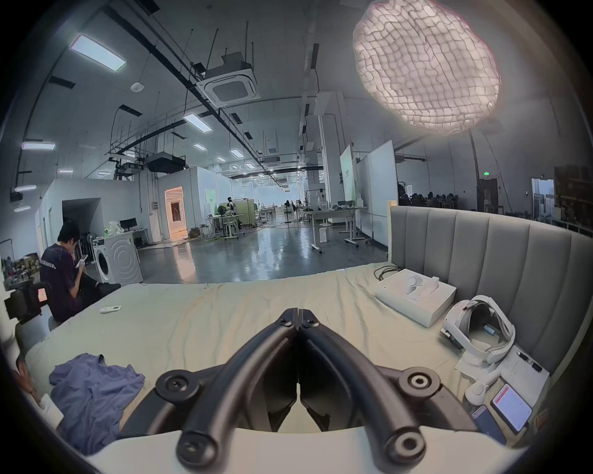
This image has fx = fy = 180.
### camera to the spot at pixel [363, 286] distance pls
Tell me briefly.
Approximately 2.6 ft.

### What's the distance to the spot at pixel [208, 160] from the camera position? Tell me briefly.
22.7 ft or so.

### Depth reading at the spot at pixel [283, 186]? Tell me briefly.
Estimated at 23.6 ft.

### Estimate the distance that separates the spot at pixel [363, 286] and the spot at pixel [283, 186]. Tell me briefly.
Around 22.6 ft, point to point.

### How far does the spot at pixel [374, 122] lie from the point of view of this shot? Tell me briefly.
Estimated at 18.7 ft.

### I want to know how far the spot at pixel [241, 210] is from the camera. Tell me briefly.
It's roughly 22.5 ft from the lens.

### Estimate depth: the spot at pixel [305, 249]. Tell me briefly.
It's 11.7 ft away.

